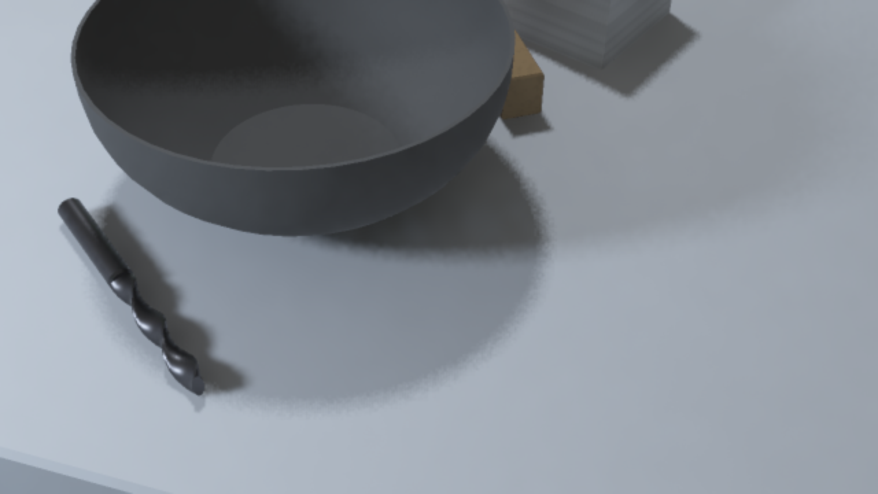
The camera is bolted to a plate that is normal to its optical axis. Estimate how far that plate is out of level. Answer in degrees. 47 degrees
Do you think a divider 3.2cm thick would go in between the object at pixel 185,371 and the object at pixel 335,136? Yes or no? no
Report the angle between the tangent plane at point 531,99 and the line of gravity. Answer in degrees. 0 degrees
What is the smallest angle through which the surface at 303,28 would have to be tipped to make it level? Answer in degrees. 49 degrees
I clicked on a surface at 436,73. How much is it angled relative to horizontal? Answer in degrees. 46 degrees
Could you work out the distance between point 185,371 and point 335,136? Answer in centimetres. 11.9cm
